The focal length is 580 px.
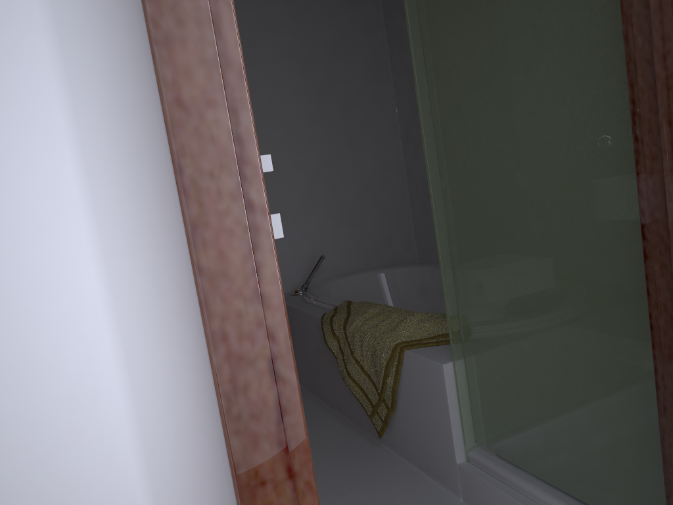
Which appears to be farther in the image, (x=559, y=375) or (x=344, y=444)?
(x=344, y=444)

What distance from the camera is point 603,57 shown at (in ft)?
3.76

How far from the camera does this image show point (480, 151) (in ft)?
5.03

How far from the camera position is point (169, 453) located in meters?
0.59

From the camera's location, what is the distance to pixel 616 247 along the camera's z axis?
120 cm

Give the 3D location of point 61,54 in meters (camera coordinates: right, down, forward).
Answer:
(-0.25, -0.18, 0.53)

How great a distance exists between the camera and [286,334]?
0.58 meters

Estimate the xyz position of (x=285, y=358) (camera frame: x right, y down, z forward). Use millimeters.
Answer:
(-51, 107, 585)

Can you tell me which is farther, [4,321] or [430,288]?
[430,288]

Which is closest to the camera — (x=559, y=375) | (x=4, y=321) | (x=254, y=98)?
(x=4, y=321)

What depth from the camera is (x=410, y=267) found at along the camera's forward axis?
11.3 feet

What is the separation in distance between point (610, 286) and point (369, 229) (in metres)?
2.46

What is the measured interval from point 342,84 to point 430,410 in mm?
2248

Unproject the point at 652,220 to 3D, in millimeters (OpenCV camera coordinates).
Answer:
(545, -55, 1006)

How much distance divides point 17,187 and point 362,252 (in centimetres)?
315

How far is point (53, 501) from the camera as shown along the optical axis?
0.55 meters

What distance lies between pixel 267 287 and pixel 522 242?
1.03m

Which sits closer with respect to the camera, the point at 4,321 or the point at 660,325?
the point at 4,321

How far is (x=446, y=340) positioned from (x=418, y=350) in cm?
10

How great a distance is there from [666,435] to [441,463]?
96 cm

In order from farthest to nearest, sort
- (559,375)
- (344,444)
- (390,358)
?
(344,444) → (390,358) → (559,375)

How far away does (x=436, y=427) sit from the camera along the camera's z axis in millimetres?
1905

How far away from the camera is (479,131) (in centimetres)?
152
